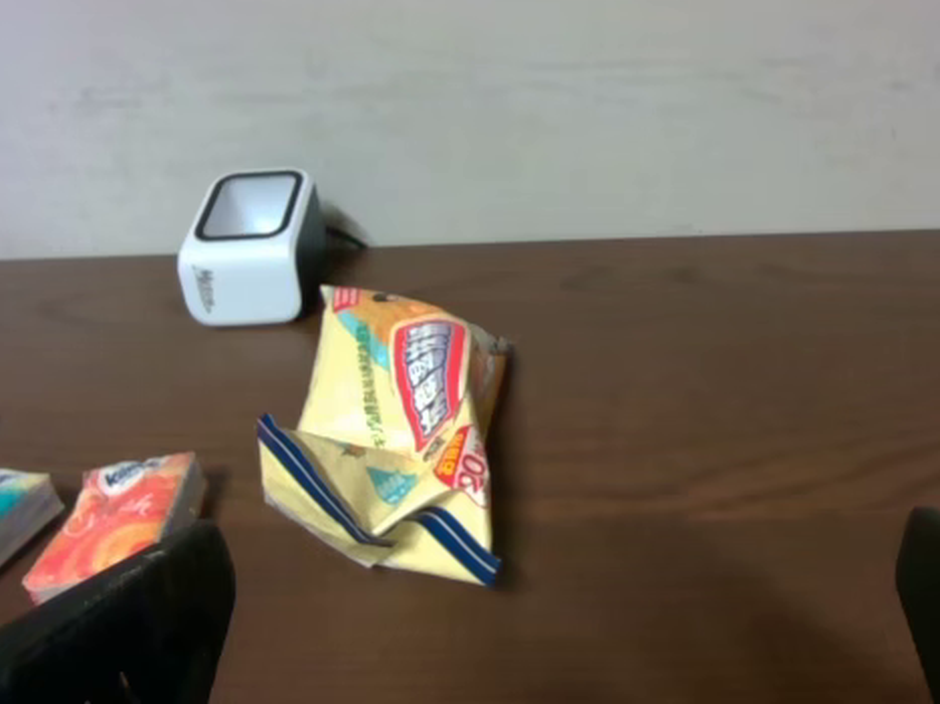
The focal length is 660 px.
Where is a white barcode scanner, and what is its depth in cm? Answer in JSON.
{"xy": [248, 248], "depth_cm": 47.3}
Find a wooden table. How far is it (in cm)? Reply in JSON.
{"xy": [761, 383], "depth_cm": 40.8}
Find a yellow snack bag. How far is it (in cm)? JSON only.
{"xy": [389, 433], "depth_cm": 32.9}
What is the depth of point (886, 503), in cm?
31.8
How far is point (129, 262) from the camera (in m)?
0.62
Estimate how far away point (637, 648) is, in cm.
25.9
